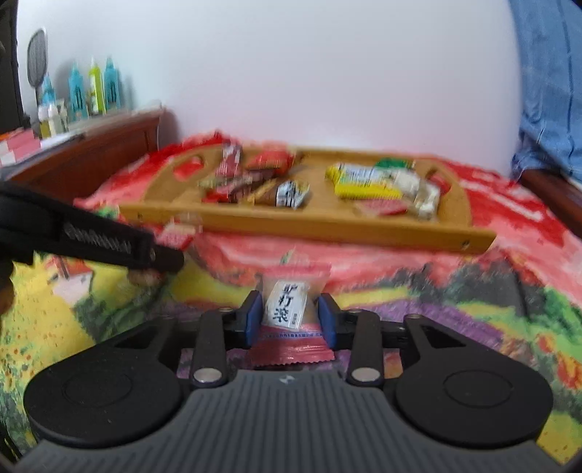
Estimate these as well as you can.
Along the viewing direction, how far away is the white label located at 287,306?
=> 13.4 centimeters.
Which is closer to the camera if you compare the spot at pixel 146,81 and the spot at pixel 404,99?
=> The spot at pixel 404,99.
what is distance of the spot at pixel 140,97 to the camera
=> 68.1 centimeters.
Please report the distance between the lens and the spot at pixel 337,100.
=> 57.8 centimeters.
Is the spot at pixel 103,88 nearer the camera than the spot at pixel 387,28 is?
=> No.
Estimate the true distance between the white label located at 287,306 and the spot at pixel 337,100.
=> 57.4 centimeters.
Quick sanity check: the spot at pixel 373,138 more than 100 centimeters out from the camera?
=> No.
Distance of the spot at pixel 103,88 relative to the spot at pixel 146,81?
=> 13.6 centimeters.
